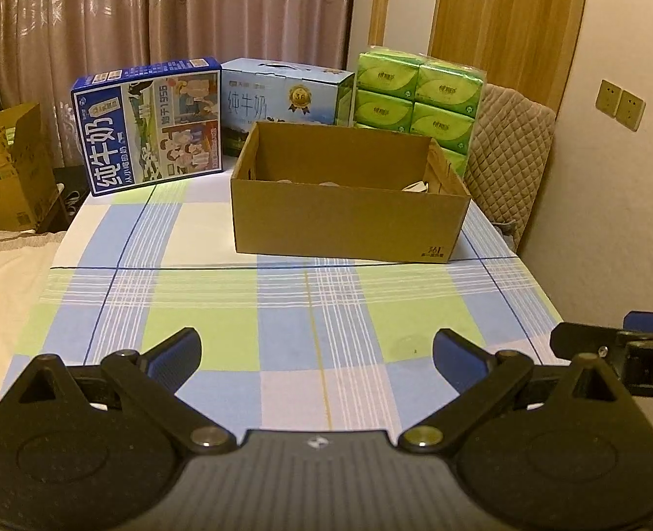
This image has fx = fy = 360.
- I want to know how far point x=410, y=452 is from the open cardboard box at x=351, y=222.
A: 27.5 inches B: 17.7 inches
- B
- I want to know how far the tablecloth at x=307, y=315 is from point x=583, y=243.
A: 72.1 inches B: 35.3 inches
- B
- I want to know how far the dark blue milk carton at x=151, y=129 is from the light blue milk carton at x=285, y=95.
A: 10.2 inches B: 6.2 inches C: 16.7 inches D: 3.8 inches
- A
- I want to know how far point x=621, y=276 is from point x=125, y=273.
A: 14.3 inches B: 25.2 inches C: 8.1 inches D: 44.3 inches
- D
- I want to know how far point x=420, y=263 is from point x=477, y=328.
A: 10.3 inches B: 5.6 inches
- B
